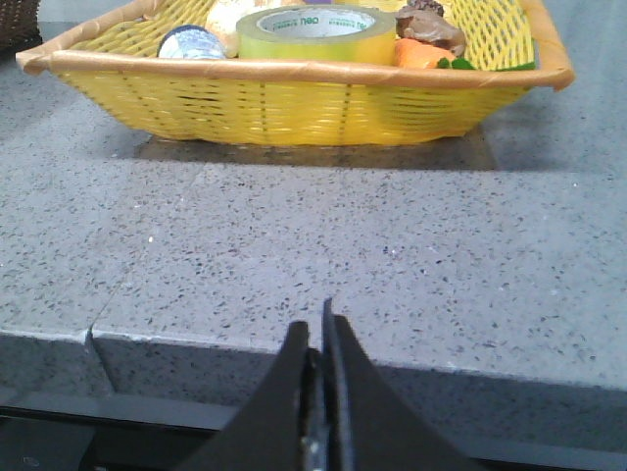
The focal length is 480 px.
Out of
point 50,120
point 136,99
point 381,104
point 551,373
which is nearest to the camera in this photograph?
point 551,373

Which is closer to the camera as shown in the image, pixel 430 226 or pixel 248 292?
pixel 248 292

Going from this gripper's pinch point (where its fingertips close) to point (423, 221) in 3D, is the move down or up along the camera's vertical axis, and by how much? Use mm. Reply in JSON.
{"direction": "up", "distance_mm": 33}

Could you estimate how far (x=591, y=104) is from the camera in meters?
0.345

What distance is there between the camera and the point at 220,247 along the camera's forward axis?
22.8 cm

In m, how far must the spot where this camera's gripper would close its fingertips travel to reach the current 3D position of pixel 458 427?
0.096

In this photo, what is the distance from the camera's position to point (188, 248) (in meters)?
0.228

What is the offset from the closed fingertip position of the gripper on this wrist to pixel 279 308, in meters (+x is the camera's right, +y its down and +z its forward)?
(-0.015, 0.002, 0.078)

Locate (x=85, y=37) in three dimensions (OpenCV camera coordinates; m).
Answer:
(-0.145, -0.120, 0.314)

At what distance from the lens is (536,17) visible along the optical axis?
292 millimetres

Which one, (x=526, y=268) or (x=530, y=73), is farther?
(x=530, y=73)

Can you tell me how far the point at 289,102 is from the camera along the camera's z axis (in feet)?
0.875

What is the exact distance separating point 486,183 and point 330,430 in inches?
8.04

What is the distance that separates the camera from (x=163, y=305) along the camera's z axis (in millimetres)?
198

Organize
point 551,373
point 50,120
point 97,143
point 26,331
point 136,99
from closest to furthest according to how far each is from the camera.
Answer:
point 551,373 → point 26,331 → point 136,99 → point 97,143 → point 50,120

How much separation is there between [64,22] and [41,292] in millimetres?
528

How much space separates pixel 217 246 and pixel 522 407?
0.468 ft

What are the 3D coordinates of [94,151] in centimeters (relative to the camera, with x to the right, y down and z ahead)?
(-13.9, -4.7, 31.4)

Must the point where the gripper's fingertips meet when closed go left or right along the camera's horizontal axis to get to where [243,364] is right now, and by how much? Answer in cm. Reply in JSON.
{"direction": "left", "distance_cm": 2.8}

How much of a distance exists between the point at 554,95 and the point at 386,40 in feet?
0.464

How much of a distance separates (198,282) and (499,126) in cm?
22.6

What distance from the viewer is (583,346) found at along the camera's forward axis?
0.572 ft

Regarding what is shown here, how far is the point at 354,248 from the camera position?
0.224m

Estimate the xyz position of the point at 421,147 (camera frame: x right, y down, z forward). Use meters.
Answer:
(0.070, -0.048, 0.302)

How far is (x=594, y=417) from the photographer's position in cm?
17.0

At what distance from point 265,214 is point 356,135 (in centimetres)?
8.1

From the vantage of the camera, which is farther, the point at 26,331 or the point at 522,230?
the point at 522,230
